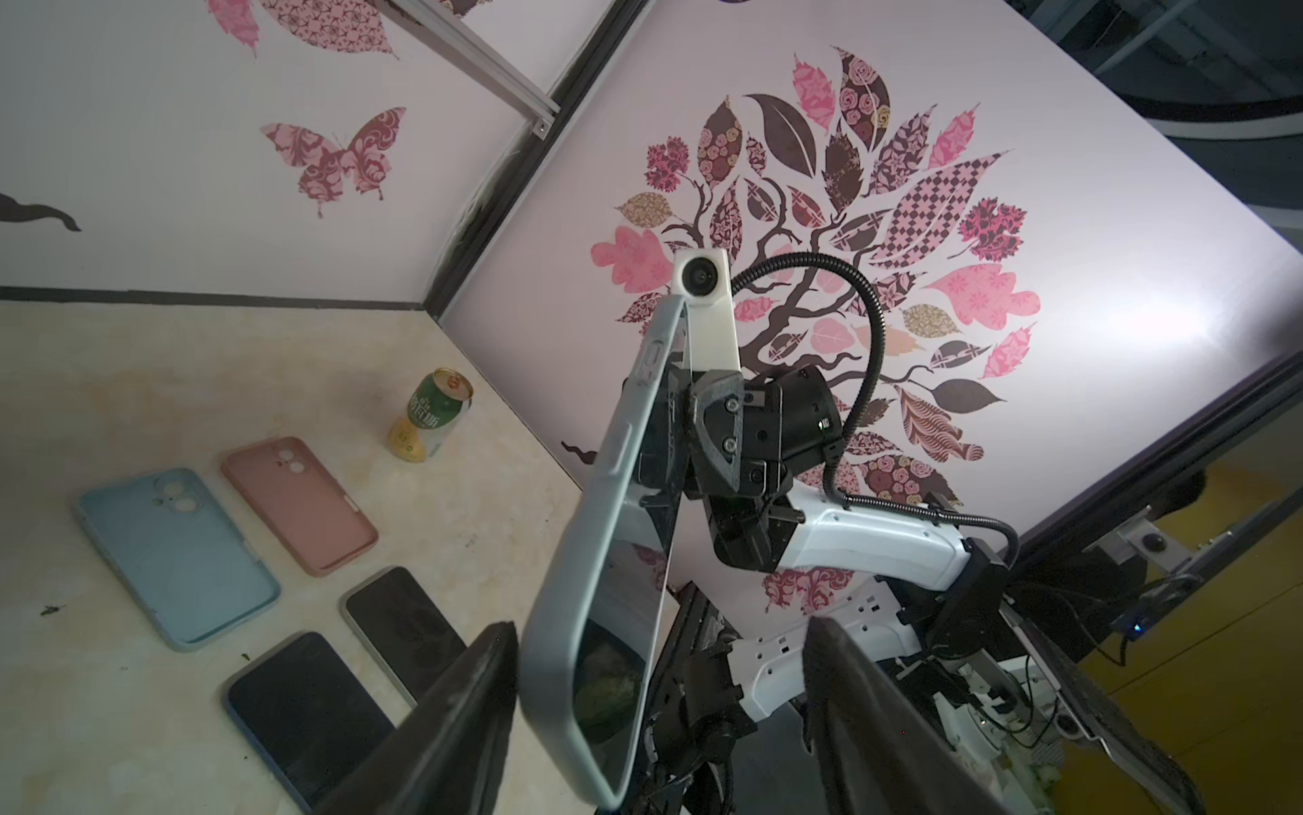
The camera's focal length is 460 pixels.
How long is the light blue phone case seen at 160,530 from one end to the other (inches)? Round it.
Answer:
6 in or so.
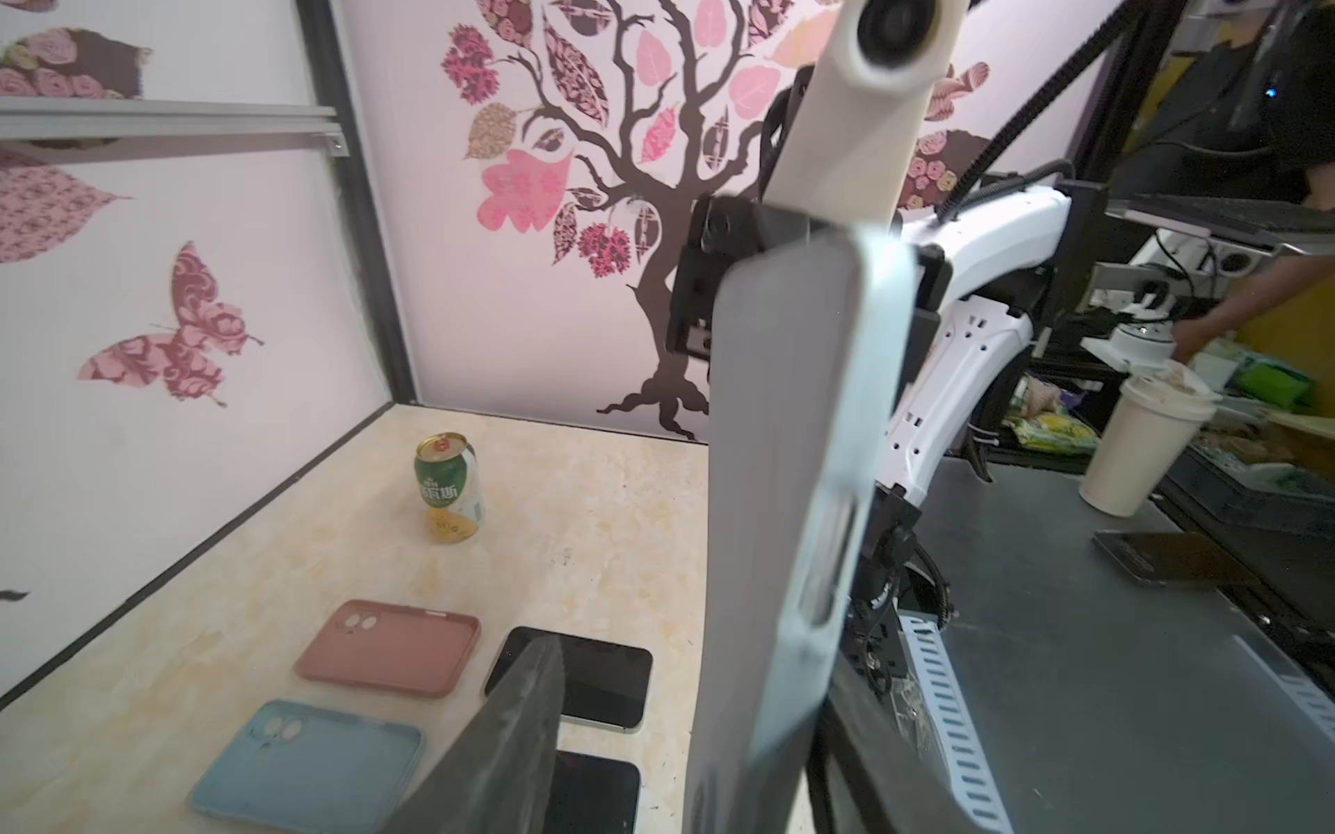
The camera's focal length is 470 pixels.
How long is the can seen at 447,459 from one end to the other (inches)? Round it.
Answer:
5 in or so.
